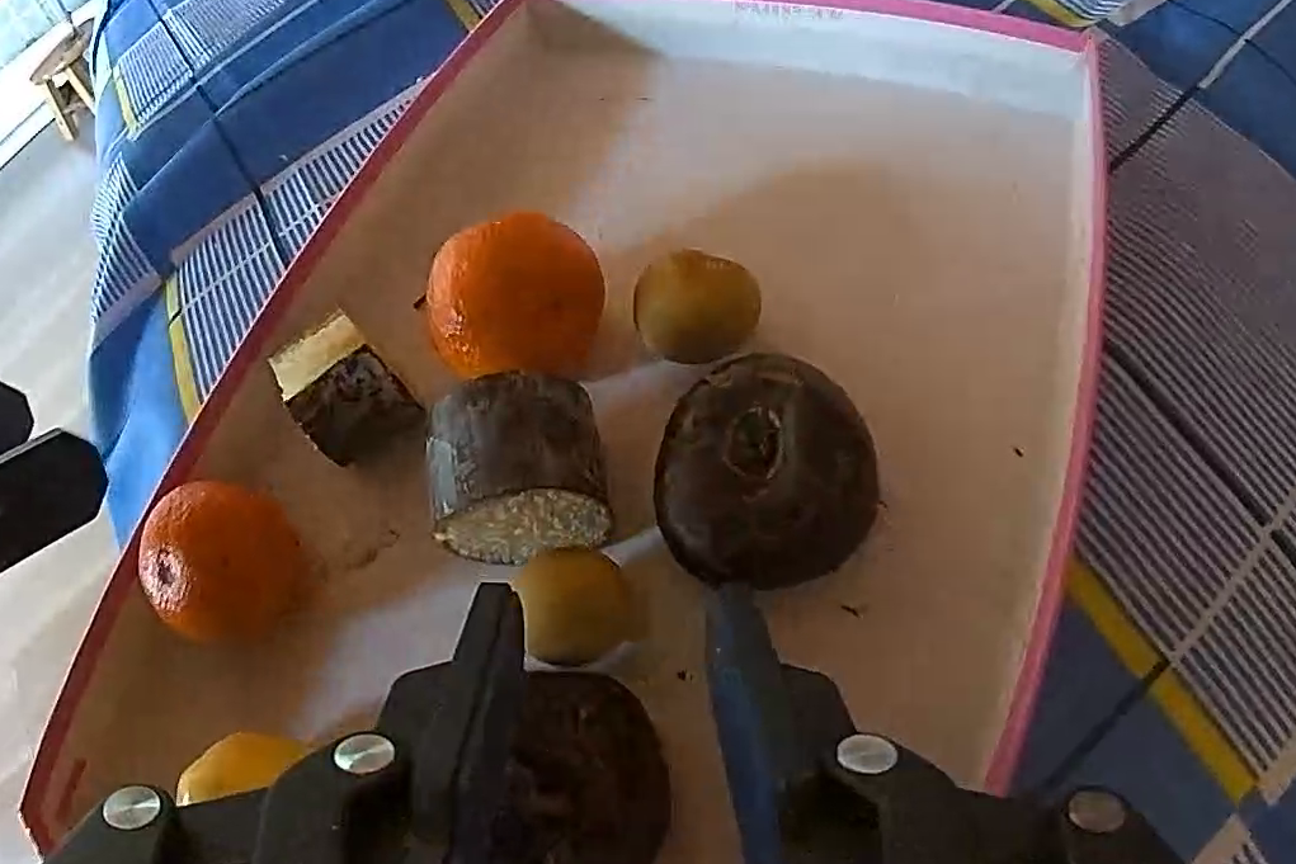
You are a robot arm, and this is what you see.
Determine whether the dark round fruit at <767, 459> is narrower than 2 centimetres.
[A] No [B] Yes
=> [A]
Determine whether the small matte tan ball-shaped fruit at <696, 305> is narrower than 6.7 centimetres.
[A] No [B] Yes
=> [B]
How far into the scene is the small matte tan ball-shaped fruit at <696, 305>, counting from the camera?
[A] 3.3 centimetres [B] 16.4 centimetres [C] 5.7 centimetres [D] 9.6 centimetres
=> [B]
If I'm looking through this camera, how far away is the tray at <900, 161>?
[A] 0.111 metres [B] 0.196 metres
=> [B]
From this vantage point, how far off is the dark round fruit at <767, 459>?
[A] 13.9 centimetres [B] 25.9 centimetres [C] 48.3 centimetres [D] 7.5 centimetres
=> [A]
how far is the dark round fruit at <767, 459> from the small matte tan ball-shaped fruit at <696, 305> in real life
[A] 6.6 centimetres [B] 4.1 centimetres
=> [B]
